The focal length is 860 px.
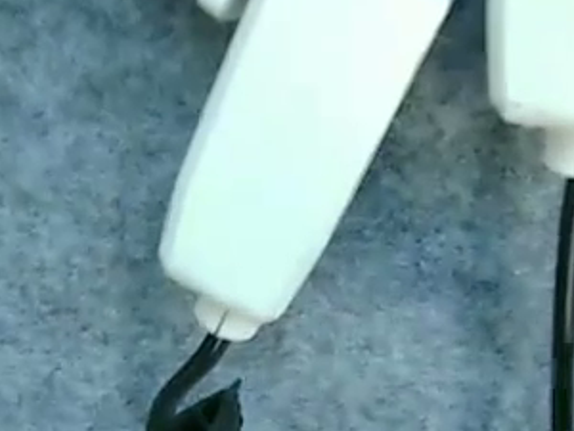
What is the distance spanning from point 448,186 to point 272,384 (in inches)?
1.90

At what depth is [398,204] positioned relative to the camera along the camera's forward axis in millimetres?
149

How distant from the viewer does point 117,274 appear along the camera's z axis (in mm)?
158

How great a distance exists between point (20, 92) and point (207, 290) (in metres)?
0.054

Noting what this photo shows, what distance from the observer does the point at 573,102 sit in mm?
113

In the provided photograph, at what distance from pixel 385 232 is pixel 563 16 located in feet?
0.168

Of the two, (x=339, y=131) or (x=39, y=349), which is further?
(x=39, y=349)

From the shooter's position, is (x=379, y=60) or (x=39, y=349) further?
(x=39, y=349)

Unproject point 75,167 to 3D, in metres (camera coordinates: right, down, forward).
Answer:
(-0.037, -0.008, 0.155)

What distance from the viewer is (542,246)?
147 millimetres

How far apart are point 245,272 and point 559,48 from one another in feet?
0.167

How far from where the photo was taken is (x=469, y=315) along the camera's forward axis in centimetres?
15.1

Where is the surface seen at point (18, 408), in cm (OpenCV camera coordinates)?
(-5.2, 3.7, 16.6)

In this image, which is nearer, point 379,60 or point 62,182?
point 379,60

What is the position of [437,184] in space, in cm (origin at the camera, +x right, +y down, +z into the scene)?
(2.5, -0.5, 14.7)

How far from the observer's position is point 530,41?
11.2 cm

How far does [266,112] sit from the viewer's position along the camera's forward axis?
0.386 ft

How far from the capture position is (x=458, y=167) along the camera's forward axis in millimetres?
146

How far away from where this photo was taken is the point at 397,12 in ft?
0.370

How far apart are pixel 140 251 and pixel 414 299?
50 mm

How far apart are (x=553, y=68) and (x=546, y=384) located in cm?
6.4
